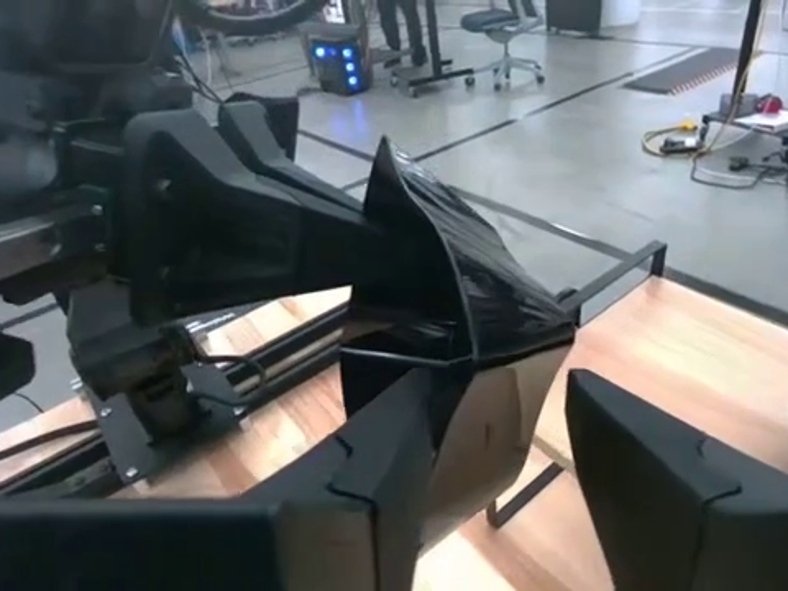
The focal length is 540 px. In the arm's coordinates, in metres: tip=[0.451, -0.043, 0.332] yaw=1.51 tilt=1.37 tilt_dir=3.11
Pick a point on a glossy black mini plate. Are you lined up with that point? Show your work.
Glossy black mini plate: at (458, 281)
Where the gripper would land if lowered straight down: (507, 430)
Offset right in the picture: about -0.007 m
Offset up in the picture: about 0.019 m
Picture right, in the arm's axes = (cos(yaw), sin(yaw)) = (cos(1.51), sin(1.51)) = (0.061, 0.998)
Picture up, in the arm's axes = (-sin(yaw), cos(yaw)) = (-0.998, 0.061)
Move = offset right * picture right + offset up * picture up = -0.007 * (0.061, 0.998) + 0.019 * (-0.998, 0.061) = (-0.019, -0.006) m
Target = tip + move = (0.451, -0.043) + (-0.019, -0.006) = (0.432, -0.049) m
Length of the move = sqrt((-0.019)^2 + (-0.006)^2) = 0.01992 m
Lined up (within 0.02 m)? 0.01992 < 0.02, so yes
